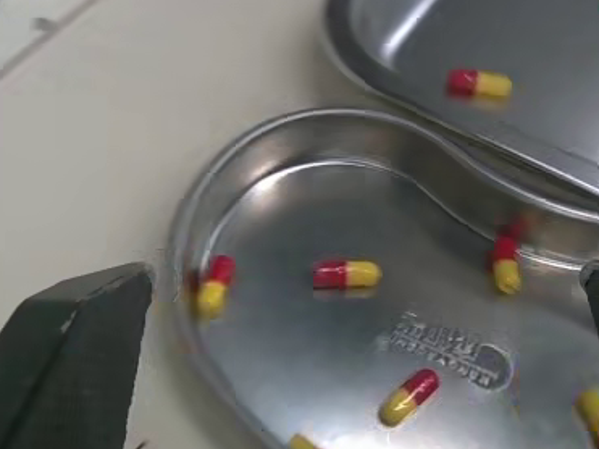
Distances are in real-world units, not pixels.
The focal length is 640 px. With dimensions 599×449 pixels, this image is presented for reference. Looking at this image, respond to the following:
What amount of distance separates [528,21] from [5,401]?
260 mm

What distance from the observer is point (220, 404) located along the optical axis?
162 millimetres

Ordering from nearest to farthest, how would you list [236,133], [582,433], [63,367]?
[63,367] → [582,433] → [236,133]

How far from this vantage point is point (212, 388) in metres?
0.163

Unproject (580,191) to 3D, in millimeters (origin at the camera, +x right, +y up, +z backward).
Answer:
(87, 10, -195)

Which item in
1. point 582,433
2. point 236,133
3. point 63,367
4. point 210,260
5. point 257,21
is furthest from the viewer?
point 257,21

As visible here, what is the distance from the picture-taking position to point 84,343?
7.5 cm

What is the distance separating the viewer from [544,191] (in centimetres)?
20.0

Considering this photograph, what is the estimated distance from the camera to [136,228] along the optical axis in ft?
0.672

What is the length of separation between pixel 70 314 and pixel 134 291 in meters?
0.020

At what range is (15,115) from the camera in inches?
9.21

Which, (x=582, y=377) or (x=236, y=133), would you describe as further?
(x=236, y=133)

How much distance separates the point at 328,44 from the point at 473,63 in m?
0.064

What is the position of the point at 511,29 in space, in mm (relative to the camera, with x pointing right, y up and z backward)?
(88, 81, -262)

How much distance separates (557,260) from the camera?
202mm

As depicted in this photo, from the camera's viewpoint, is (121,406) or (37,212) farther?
(37,212)

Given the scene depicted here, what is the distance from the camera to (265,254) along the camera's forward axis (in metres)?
0.204

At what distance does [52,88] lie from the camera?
0.792 feet

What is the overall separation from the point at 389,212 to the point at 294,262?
0.037m

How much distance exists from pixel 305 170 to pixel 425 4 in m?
0.105

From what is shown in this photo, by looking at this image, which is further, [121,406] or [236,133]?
[236,133]

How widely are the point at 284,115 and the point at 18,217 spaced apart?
0.306 feet

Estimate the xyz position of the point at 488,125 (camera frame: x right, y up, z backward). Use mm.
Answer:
(62, 33, -207)
